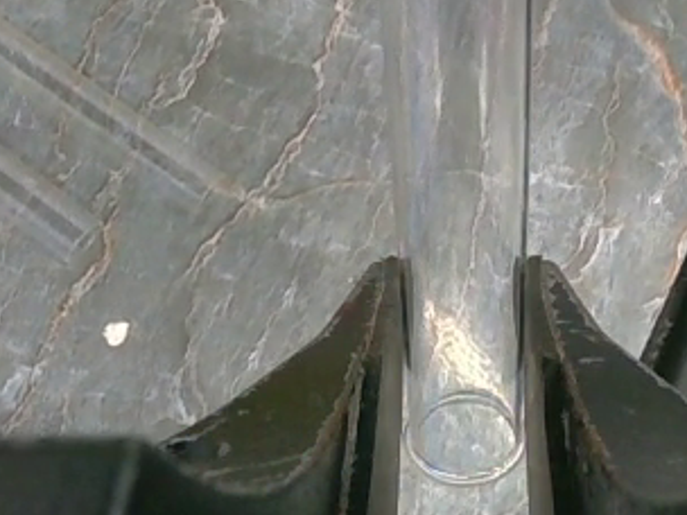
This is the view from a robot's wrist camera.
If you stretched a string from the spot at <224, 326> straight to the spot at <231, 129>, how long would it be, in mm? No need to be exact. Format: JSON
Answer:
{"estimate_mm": 62}
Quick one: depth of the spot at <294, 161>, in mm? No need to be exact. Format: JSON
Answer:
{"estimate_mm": 290}
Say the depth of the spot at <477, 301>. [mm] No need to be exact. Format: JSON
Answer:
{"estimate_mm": 132}
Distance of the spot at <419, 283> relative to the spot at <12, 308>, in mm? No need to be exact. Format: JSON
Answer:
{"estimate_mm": 174}
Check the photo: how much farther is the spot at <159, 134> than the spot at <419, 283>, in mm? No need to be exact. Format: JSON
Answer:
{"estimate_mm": 151}
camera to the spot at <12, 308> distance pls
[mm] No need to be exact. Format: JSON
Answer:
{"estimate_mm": 273}
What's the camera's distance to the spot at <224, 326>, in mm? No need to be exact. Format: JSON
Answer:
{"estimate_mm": 280}
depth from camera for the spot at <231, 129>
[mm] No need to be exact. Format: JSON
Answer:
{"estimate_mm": 289}
